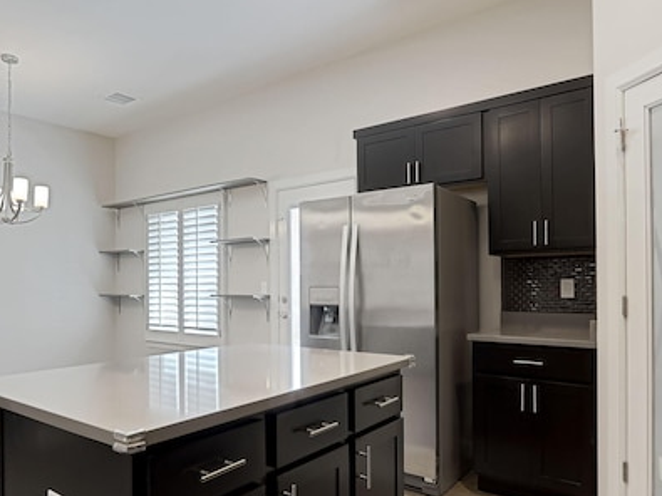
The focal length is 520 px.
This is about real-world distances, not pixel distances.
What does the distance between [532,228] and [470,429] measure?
1.37 m

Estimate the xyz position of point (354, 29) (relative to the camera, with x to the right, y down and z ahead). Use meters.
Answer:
(0.15, -1.60, 3.99)

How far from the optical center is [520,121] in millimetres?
3353

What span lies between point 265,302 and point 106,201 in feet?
9.25

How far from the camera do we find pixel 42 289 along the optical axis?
216 inches

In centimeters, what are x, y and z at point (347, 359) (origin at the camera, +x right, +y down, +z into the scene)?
(6, 47, 214)

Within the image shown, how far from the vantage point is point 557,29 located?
3.63m

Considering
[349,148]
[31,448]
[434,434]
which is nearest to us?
[31,448]

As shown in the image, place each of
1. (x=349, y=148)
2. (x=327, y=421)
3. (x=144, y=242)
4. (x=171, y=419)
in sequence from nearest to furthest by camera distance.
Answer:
(x=171, y=419) → (x=327, y=421) → (x=349, y=148) → (x=144, y=242)

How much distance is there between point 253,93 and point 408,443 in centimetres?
354

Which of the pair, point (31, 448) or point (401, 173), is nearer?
point (31, 448)

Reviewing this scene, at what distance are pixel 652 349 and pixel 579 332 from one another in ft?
2.38

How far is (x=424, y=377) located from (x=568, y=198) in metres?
1.31

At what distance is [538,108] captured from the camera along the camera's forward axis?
329 centimetres

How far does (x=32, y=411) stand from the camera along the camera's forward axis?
122 centimetres

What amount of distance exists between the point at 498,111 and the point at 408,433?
2.07 meters

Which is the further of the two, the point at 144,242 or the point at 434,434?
the point at 144,242

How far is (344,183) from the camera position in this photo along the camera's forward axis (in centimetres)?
442

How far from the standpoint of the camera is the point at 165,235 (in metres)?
5.81

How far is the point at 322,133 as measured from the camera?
461cm

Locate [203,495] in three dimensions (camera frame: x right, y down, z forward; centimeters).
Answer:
(-32, 61, 121)

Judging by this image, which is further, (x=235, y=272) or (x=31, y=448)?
(x=235, y=272)

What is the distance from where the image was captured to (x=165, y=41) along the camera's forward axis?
3.96 meters
